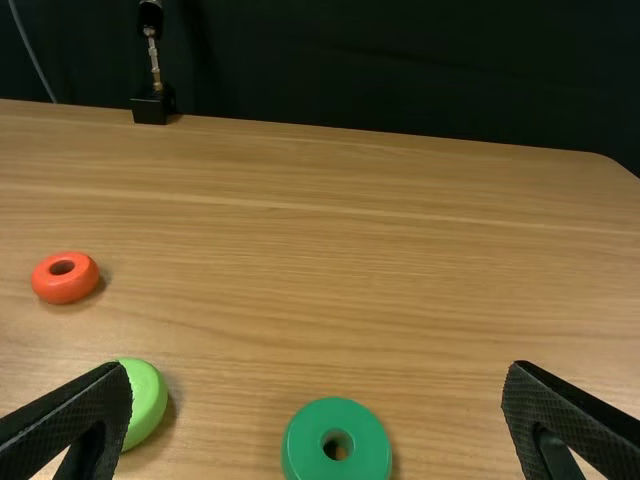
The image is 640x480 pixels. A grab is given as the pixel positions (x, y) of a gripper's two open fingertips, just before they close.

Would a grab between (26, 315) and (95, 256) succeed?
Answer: Yes

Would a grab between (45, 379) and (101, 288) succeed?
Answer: No

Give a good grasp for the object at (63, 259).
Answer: [[18, 302], [114, 268]]

